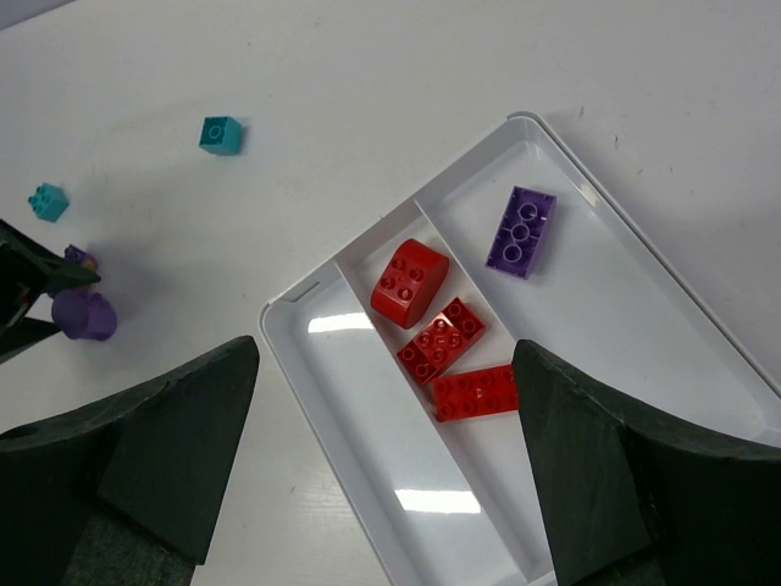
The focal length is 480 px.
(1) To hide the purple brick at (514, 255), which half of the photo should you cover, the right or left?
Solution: right
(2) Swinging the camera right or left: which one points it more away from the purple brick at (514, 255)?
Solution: left
